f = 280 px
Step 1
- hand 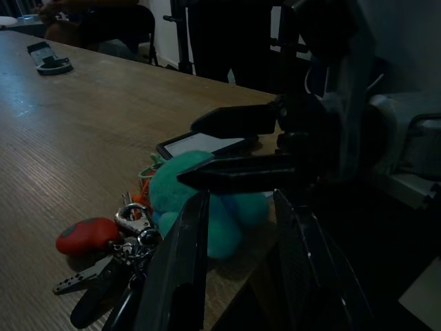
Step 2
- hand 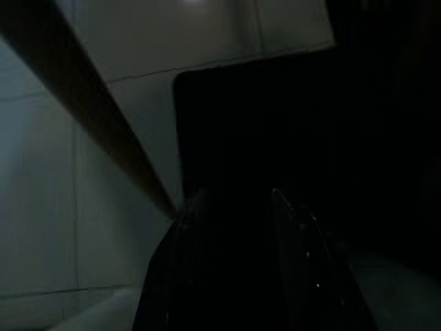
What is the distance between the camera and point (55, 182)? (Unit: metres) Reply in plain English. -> Looking through the camera, point (55, 182) is about 0.799 m away.
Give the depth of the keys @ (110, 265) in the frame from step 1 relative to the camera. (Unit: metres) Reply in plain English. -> Measured from the camera, the keys @ (110, 265) in the frame from step 1 is 0.193 m away.
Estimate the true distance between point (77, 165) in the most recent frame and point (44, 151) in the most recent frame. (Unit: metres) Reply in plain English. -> A straight line from point (77, 165) in the most recent frame to point (44, 151) in the most recent frame would be 0.122 m long.
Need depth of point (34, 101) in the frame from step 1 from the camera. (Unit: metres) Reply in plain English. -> The estimated depth of point (34, 101) in the frame from step 1 from the camera is 0.443 m.
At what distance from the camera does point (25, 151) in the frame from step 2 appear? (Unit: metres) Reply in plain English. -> Point (25, 151) in the frame from step 2 is at a depth of 0.831 m.
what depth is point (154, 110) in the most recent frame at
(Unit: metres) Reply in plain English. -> The depth of point (154, 110) in the most recent frame is 0.813 m.
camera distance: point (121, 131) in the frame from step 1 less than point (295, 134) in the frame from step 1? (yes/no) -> No
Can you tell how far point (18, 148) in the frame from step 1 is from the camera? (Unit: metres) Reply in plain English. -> The photo places point (18, 148) in the frame from step 1 at a depth of 0.335 m.
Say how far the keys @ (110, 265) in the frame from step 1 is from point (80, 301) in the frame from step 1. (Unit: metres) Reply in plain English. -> The keys @ (110, 265) in the frame from step 1 and point (80, 301) in the frame from step 1 are 0.027 m apart.
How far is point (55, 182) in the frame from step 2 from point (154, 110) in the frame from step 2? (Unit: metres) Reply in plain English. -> A string stretched from point (55, 182) in the frame from step 2 to point (154, 110) in the frame from step 2 would measure 0.352 m.
